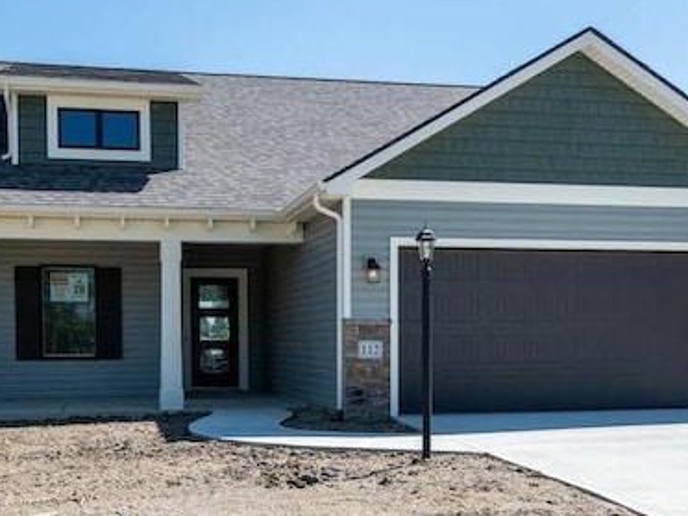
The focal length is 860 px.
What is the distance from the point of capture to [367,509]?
637 centimetres

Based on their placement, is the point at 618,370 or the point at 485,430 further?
the point at 618,370

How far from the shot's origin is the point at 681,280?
12.3m

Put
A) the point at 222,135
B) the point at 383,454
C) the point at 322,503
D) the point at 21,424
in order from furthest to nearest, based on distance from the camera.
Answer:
the point at 222,135 > the point at 21,424 > the point at 383,454 > the point at 322,503

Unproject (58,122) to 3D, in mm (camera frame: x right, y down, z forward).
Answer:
(-4309, -2042, 12702)

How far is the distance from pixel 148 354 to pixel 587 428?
6846mm

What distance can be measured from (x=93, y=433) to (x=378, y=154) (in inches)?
188

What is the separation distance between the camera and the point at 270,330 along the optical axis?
14756mm

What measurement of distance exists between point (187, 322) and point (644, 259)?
23.9 feet

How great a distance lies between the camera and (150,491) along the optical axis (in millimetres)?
6873

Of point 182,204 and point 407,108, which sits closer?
point 182,204

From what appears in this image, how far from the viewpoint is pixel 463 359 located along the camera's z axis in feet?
37.5

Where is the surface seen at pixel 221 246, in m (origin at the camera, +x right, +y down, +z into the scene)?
(-2.11, -0.19, 14.67)

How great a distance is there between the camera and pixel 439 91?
1764cm

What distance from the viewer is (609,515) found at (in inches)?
247

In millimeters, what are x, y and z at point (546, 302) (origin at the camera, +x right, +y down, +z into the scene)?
(2662, 589, 11771)

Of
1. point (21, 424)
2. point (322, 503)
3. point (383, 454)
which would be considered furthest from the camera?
point (21, 424)

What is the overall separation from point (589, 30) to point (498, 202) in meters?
2.47

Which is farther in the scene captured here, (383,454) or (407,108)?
(407,108)

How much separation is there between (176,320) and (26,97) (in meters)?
4.09

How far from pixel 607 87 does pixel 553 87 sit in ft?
2.54

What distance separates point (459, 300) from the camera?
11448 millimetres

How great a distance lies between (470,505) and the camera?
651 cm
